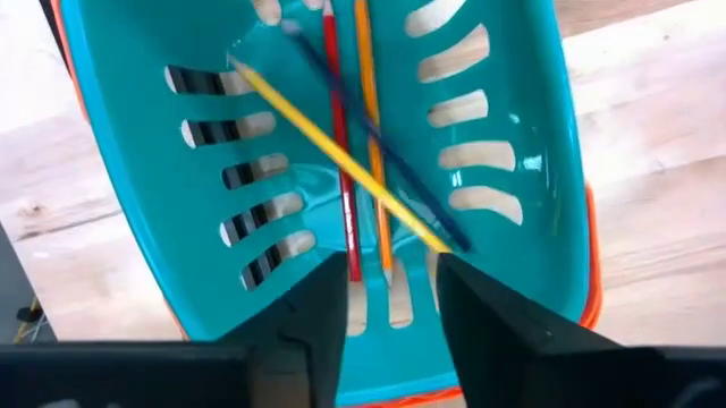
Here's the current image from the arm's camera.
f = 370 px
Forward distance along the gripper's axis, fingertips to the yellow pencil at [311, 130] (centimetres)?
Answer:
Estimated 12.6 centimetres.
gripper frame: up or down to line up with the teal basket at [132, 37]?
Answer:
In the gripper's frame, pointing straight at the teal basket at [132, 37] requires the gripper to move up.
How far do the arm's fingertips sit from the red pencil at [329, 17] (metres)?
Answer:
0.163 metres in a straight line.
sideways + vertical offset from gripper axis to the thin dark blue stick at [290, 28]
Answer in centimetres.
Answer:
It's 5.3 centimetres left and 8.0 centimetres up in the gripper's frame.
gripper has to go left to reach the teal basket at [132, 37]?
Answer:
Yes
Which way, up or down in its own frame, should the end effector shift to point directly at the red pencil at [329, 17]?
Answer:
In gripper coordinates, pointing straight at the red pencil at [329, 17] requires the gripper to move up.
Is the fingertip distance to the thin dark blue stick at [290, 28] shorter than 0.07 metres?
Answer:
No
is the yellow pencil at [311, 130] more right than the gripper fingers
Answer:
No
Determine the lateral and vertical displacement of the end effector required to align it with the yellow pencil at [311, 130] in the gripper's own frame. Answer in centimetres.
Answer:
Aligning the claw with the yellow pencil at [311, 130] in the gripper's frame takes 4.3 centimetres left and 2.3 centimetres up.
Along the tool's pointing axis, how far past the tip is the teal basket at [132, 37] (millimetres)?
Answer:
The teal basket at [132, 37] is 66 millimetres ahead.
